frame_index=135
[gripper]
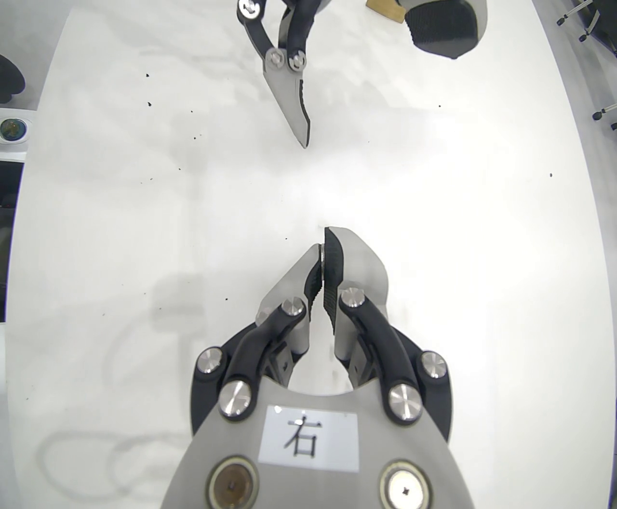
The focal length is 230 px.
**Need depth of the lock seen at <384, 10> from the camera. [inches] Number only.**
9

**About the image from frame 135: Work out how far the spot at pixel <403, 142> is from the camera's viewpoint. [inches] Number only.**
8

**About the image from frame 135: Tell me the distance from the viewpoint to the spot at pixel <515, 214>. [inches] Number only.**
9

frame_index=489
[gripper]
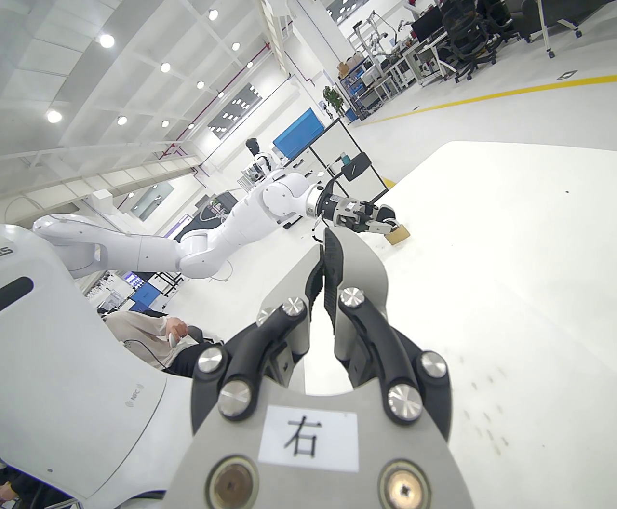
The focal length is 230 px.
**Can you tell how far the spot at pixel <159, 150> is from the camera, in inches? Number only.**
221

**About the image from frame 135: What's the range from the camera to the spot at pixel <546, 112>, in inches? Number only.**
10

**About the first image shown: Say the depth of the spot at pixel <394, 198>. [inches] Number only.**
8

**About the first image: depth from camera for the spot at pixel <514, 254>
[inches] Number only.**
9

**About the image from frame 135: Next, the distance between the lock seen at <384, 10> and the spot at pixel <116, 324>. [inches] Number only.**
15

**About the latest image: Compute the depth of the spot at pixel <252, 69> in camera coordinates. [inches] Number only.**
221

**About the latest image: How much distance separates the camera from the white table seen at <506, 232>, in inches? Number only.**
13

